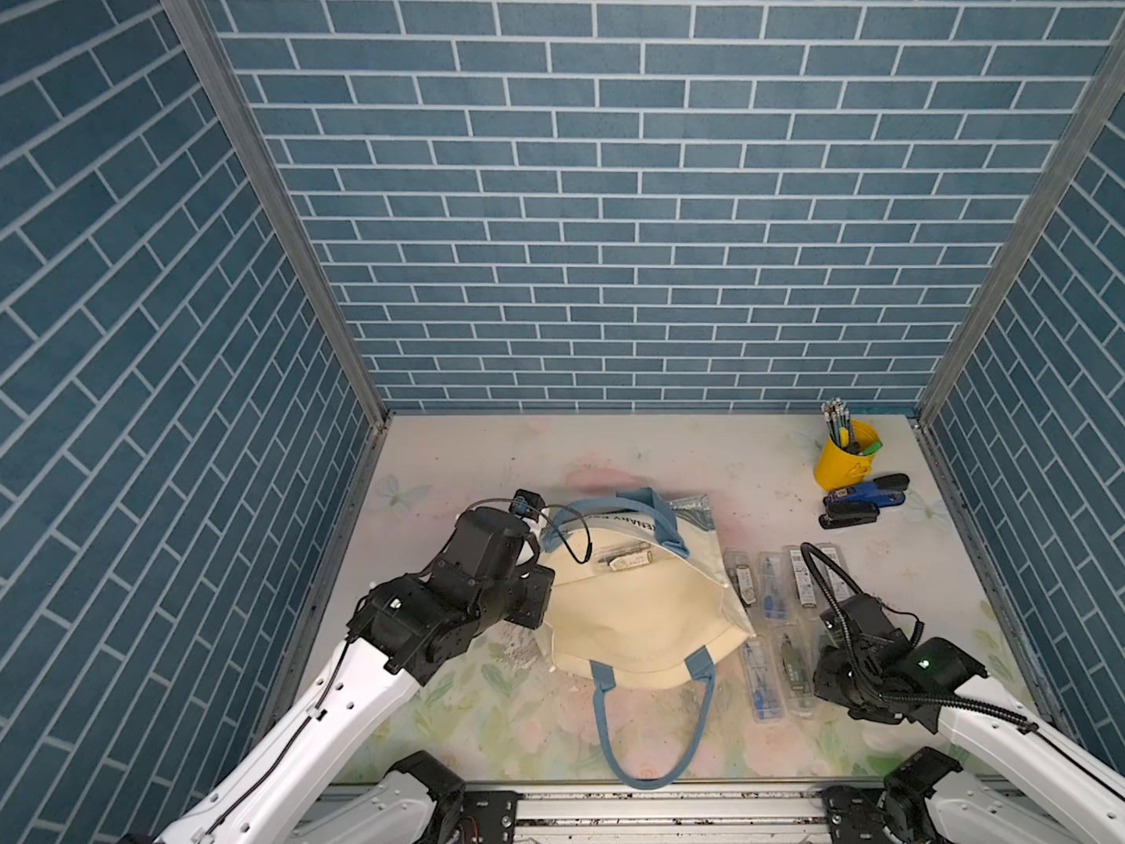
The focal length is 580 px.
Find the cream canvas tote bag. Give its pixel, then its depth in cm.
(645, 597), 96.6 cm
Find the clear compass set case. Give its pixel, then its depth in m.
(737, 563), 0.997 m
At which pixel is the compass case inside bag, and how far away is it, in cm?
(623, 562), 97.0 cm
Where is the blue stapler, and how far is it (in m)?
(889, 489), 1.072 m
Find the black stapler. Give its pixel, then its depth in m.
(838, 513), 1.048 m
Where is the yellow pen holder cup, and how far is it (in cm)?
(837, 469), 104.6 cm
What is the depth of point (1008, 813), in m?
0.58
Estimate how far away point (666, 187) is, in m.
0.91
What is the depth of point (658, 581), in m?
0.98
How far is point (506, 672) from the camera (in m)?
0.88
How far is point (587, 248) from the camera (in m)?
0.99
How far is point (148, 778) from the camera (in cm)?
67.2
